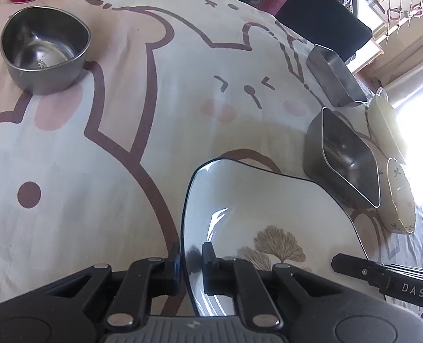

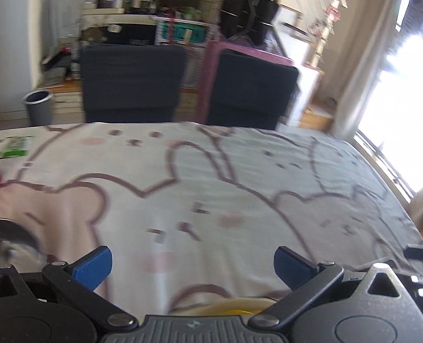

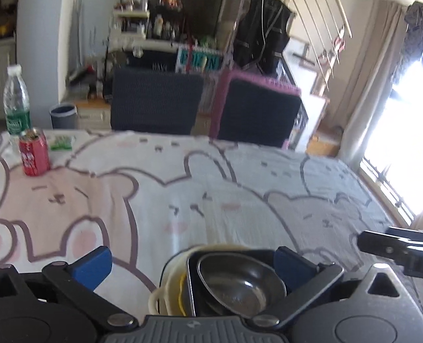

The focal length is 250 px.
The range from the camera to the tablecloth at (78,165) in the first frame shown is 18.1 centimetres.
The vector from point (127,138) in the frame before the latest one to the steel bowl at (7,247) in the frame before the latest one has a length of 32.7 centimetres.
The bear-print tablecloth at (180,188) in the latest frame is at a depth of 54.3 centimetres.
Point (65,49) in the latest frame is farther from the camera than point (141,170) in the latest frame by 120.4 centimetres.
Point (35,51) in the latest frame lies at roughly 153.6 centimetres from the camera.
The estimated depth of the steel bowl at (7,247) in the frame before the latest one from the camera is 24.5 centimetres.
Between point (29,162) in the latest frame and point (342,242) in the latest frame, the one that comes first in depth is point (29,162) in the latest frame.
